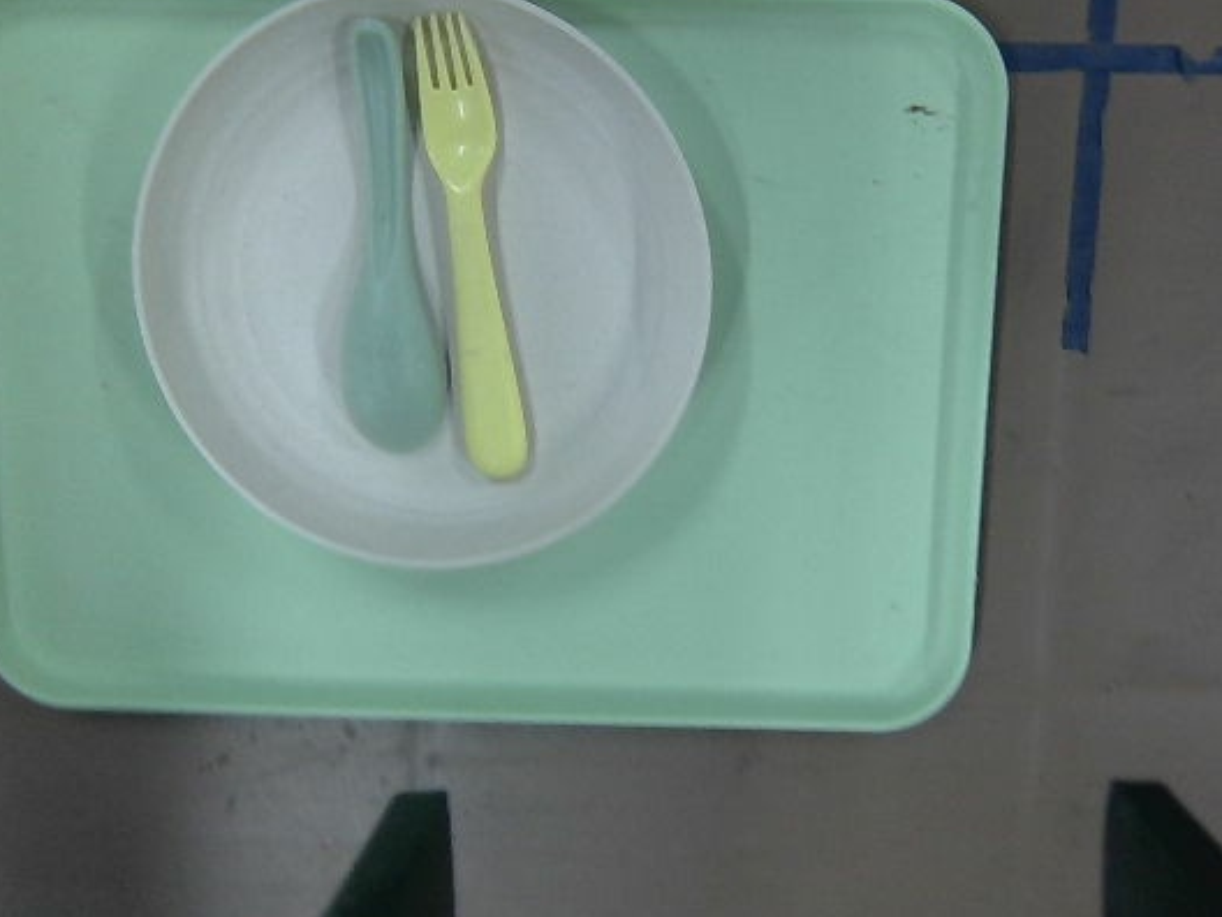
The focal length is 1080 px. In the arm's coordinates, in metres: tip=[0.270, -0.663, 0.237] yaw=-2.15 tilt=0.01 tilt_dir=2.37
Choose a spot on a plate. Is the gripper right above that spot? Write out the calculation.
Plate: pixel (248, 244)
Spot straight below the gripper: (730, 510)
Offset right in the image ≈ -0.169 m
Offset up in the image ≈ 0.102 m
Image right, in the arm's axes = (cos(yaw), sin(yaw)) = (cos(-2.15), sin(-2.15)) = (-0.547, -0.837)
Image up, in the arm's axes = (-sin(yaw), cos(yaw)) = (0.837, -0.547)
Move = offset right × image right + offset up × image up = -0.169 × (-0.547, -0.837) + 0.102 × (0.837, -0.547) = (0.178, 0.086) m
Target = tip + move = (0.270, -0.663) + (0.178, 0.086) = (0.448, -0.577) m
Length of the move = √(0.178² + 0.086²) = 0.198 m
Lined up (within 0.02 m)? 0.198 ≥ 0.02, so no
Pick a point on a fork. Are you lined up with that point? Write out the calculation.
Fork: pixel (459, 123)
Spot straight below the gripper: (730, 510)
Offset right in the image ≈ -0.091 m
Offset up in the image ≈ 0.140 m
Image right, in the arm's axes = (cos(yaw), sin(yaw)) = (cos(-2.15), sin(-2.15)) = (-0.547, -0.837)
Image up, in the arm's axes = (-sin(yaw), cos(yaw)) = (0.837, -0.547)
Move = offset right × image right + offset up × image up = -0.091 × (-0.547, -0.837) + 0.140 × (0.837, -0.547) = (0.167, 0.000) m
Target = tip + move = (0.270, -0.663) + (0.167, 0.000) = (0.437, -0.663) m
Length of the move = √(0.167² + 0.000²) = 0.167 m
Lined up (within 0.02 m)? 0.167 ≥ 0.02, so no
